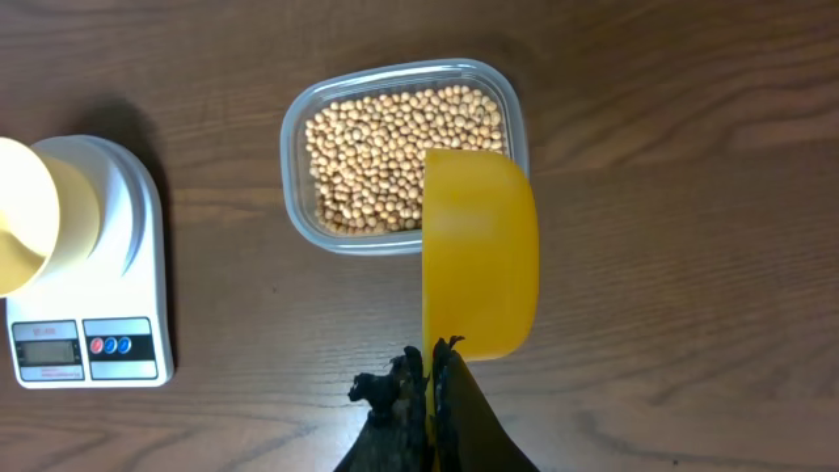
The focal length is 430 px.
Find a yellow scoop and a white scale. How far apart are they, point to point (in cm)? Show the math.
Yellow scoop: at (479, 207), depth ≈ 11.0 cm
White scale: at (85, 319), depth ≈ 36.6 cm
Gap in the image plane ≈ 31.4 cm
Depth gap = 36.6 - 11.0 = 25.6 cm
Straight-line distance = √(gap in the image plane² + depth gap²) = √(31.4² + 25.6²) = 40.5 cm
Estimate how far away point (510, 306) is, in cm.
10.7
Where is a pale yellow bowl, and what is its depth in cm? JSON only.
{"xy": [33, 188], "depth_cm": 34.8}
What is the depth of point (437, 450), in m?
0.062
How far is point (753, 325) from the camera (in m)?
0.303
